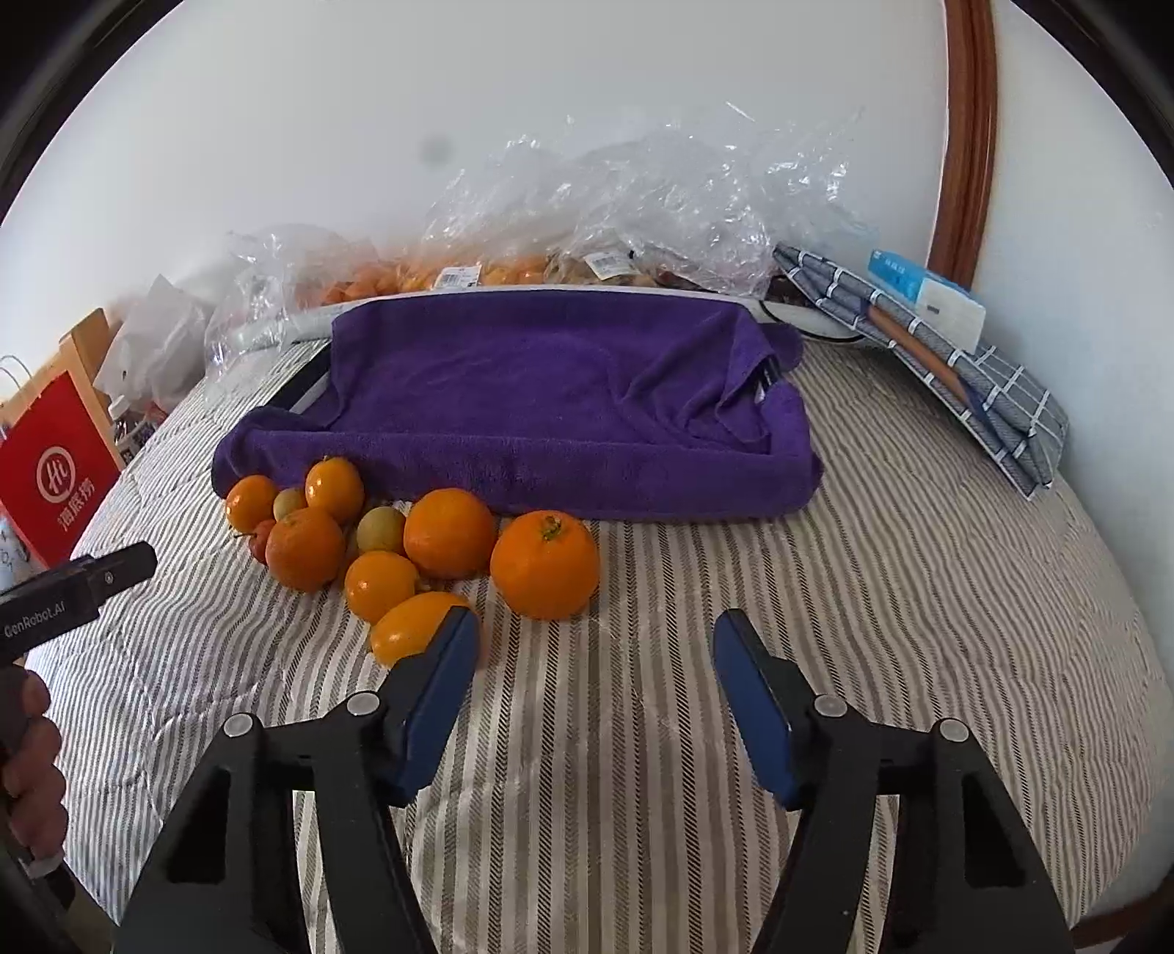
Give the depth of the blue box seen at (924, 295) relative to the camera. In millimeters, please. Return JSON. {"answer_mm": 309}
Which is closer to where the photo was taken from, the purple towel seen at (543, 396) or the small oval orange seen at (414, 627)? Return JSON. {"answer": "small oval orange"}
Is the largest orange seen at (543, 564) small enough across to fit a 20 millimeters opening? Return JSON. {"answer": false}
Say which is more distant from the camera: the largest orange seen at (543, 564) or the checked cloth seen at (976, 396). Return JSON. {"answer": "checked cloth"}
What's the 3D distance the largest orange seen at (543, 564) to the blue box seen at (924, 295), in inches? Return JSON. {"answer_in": 16.4}
